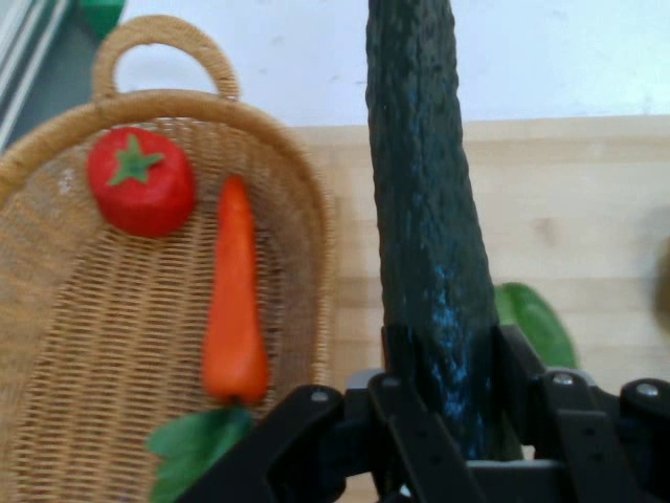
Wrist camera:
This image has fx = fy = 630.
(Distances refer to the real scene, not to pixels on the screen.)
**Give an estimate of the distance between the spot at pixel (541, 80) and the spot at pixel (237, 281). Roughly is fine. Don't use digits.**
thirty-one centimetres

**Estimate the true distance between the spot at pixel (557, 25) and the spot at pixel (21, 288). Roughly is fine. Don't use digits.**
forty-eight centimetres

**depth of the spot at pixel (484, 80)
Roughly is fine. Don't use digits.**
fifty-three centimetres

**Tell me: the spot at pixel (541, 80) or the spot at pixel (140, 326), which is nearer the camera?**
the spot at pixel (140, 326)

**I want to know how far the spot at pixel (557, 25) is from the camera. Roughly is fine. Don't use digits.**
fifty-five centimetres

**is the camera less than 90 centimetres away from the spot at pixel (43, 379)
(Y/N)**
Y

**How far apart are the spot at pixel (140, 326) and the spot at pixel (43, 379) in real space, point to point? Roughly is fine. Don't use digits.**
seven centimetres

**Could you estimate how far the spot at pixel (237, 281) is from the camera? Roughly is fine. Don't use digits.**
forty centimetres

